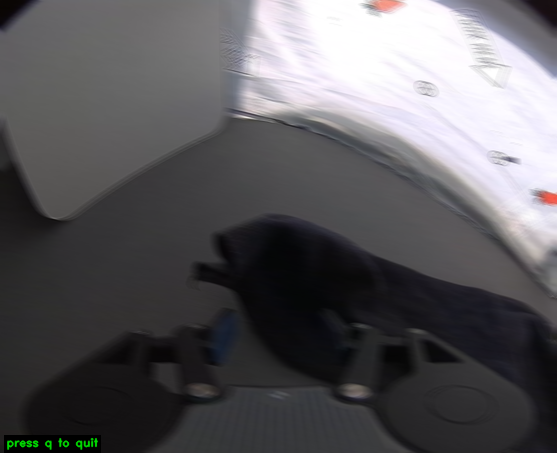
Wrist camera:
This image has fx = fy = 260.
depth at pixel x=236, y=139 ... 45.3 centimeters.
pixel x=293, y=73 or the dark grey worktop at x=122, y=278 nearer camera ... The dark grey worktop at x=122, y=278.
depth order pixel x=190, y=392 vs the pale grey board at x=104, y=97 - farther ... The pale grey board at x=104, y=97.
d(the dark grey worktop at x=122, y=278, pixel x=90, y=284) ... 4.1 centimeters.
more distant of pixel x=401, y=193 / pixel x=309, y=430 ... Pixel x=401, y=193.
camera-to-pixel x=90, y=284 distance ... 23.1 centimeters.
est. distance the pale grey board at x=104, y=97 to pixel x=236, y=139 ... 26.3 centimeters.
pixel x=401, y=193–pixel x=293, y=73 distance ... 34.5 centimeters.
